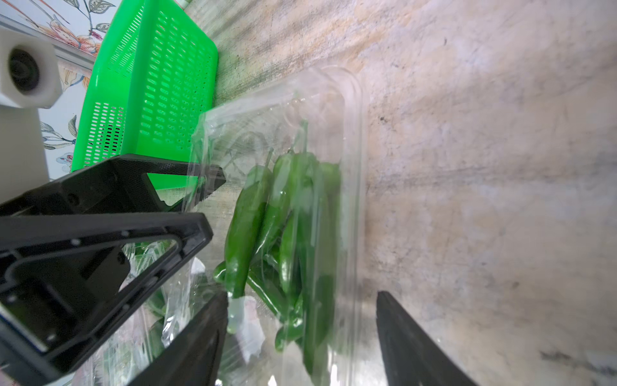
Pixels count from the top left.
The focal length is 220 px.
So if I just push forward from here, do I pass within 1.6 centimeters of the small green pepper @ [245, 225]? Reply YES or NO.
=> NO
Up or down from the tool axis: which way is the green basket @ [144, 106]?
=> up
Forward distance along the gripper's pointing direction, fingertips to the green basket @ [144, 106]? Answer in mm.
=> 158 millimeters
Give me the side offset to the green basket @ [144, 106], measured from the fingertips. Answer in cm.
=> 15.5 centimeters to the left
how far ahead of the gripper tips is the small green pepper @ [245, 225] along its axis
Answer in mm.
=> 48 millimeters
